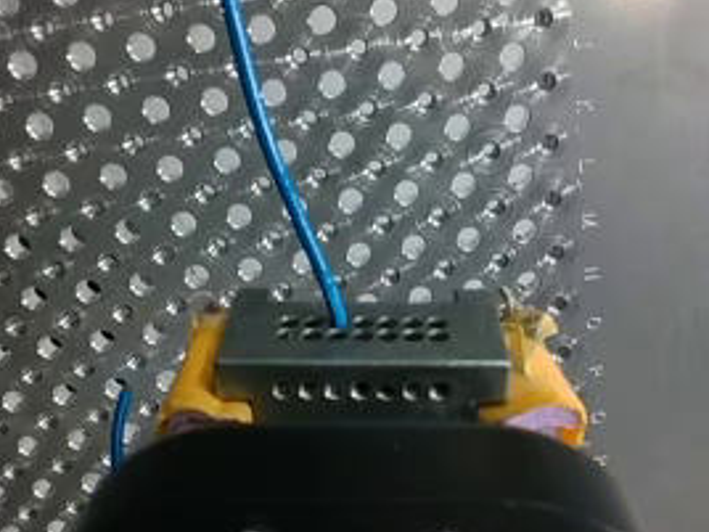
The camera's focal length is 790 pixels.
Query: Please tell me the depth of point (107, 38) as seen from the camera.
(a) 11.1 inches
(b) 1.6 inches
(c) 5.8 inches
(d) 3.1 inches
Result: (a) 11.1 inches
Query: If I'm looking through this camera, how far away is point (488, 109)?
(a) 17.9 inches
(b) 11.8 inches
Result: (b) 11.8 inches
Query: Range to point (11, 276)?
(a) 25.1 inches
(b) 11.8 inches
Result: (b) 11.8 inches
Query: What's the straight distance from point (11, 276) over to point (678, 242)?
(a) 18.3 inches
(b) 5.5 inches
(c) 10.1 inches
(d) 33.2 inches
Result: (c) 10.1 inches
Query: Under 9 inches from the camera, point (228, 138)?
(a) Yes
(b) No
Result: (b) No
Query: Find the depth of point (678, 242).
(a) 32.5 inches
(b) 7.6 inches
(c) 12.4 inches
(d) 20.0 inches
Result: (c) 12.4 inches
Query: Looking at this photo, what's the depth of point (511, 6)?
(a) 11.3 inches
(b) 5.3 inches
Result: (a) 11.3 inches
